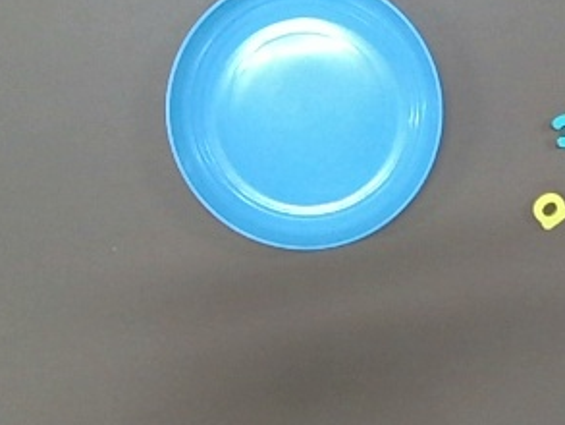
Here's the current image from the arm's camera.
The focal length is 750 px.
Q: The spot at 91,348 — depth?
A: 600 millimeters.
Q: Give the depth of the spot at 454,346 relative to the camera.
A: 581 millimeters.
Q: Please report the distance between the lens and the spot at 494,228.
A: 563 millimeters.
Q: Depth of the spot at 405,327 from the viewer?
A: 581 millimeters.
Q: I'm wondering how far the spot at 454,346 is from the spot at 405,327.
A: 42 millimeters.
